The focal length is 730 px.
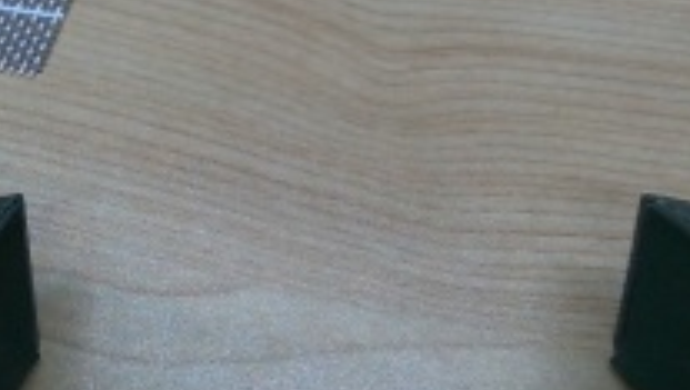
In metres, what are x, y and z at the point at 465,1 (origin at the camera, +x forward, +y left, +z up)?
(0.135, -0.021, 0.035)

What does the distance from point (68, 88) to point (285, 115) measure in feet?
0.12

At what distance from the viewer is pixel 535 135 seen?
0.402 ft

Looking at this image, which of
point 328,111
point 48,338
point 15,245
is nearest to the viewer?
point 15,245

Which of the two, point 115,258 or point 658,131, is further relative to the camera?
point 658,131

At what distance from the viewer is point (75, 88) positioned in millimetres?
118

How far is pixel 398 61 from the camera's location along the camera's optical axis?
0.13m

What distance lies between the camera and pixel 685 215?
83mm

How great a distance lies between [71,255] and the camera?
0.343 feet

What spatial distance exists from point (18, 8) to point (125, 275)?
0.06 metres

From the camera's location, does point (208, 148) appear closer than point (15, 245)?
No

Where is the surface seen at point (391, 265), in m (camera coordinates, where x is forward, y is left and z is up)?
(0.109, -0.007, -0.010)

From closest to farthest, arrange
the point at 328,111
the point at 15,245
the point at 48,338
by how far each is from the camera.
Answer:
1. the point at 15,245
2. the point at 48,338
3. the point at 328,111

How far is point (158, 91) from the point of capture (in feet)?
0.39

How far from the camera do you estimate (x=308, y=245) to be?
0.11 metres

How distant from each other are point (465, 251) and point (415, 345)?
0.055ft

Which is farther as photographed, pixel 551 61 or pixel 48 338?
pixel 551 61

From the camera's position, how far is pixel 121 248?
106 mm

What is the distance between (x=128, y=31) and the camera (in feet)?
0.41

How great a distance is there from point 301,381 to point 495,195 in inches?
1.67

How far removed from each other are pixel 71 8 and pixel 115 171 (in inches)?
1.41

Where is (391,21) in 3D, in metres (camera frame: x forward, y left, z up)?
(0.131, -0.008, 0.031)
